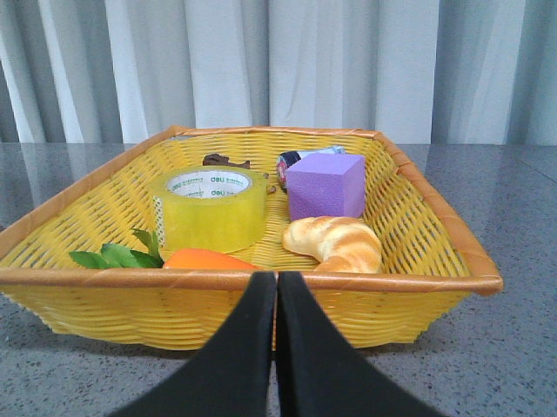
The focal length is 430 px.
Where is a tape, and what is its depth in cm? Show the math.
Location: (207, 208)
Opposite edges: (153, 208), (264, 210)
Size in pixels = √((264 - 153)² + (210 - 208)²) = 111 px
Real size ≈ 9.8 cm
Distance from the camera = focal length × real size / size in pixels = 430 × 9.8 / 111 = 38.0 cm
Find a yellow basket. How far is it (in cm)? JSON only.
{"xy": [167, 308], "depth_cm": 22.5}
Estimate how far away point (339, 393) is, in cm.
6.2
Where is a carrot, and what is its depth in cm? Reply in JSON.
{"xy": [186, 258], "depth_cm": 27.7}
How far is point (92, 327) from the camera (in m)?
0.238
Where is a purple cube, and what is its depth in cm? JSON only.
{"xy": [325, 182], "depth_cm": 39.4}
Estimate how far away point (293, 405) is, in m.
0.065
